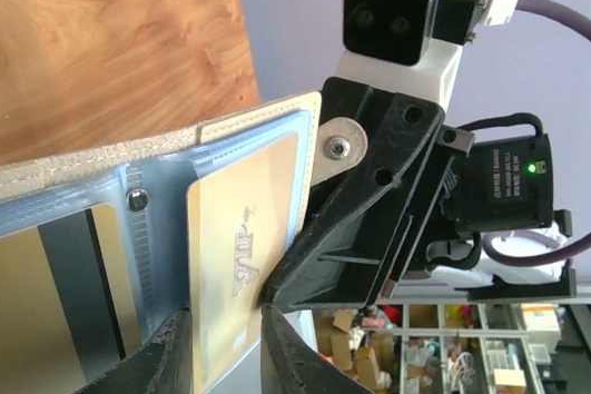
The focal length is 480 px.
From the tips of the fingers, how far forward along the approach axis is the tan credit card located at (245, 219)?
About 2.5 centimeters
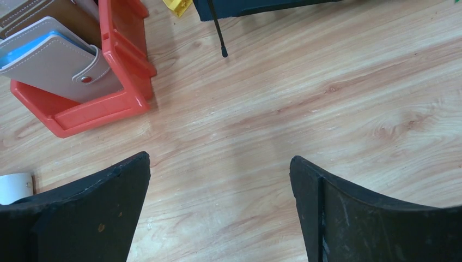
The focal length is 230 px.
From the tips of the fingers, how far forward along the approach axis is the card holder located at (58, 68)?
About 9.9 centimeters
